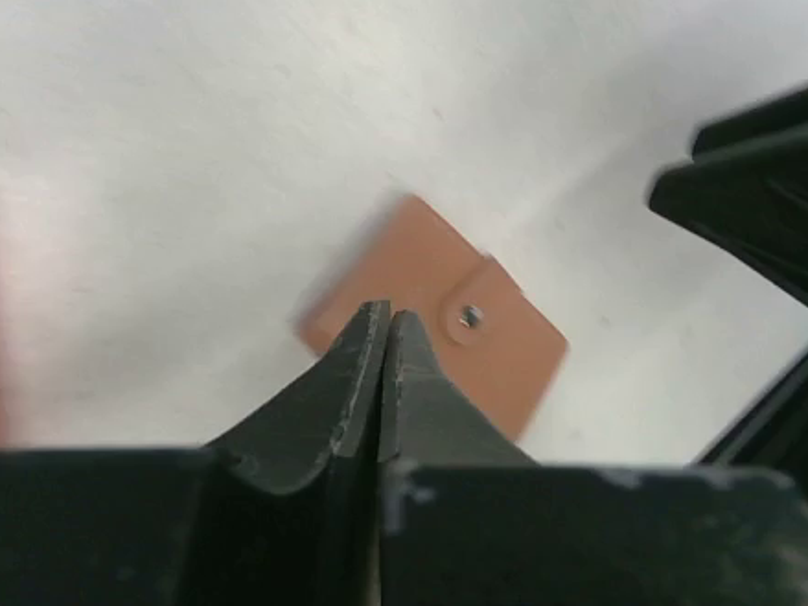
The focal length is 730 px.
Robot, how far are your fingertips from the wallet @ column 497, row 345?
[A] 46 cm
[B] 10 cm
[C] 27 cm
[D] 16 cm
D

